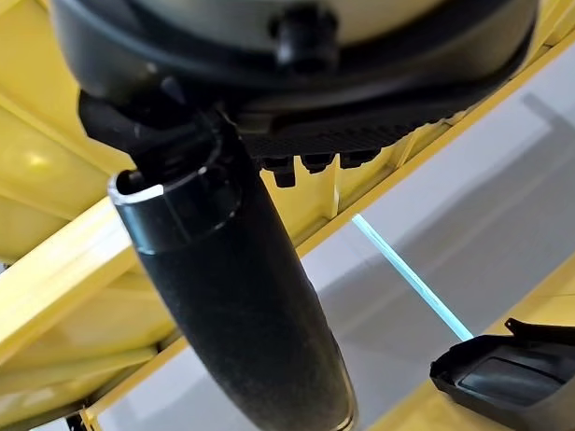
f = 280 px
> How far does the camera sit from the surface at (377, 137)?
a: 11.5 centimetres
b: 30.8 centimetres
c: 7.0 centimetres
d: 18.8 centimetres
c
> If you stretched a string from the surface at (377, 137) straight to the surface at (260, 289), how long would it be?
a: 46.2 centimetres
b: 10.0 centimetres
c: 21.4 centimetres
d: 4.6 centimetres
d
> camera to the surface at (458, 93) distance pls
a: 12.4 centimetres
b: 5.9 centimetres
b
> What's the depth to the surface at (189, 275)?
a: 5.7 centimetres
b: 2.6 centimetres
a
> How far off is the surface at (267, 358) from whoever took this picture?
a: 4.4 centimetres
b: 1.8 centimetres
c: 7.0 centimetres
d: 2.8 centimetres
c
